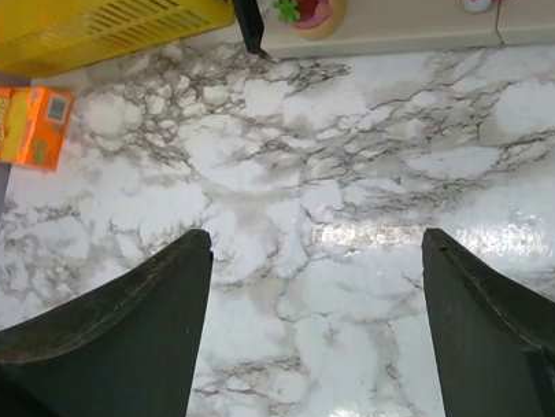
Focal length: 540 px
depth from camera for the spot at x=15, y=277 ~0.756 m
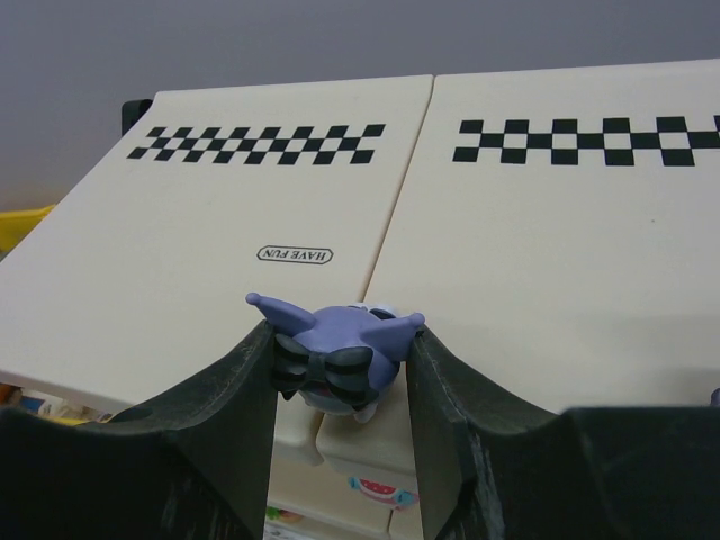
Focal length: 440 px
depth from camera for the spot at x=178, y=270 ~0.228 m
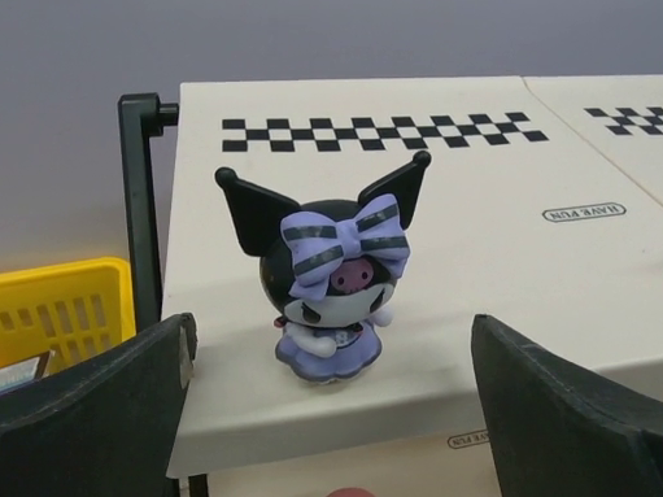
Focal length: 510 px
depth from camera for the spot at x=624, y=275 ~0.198 m
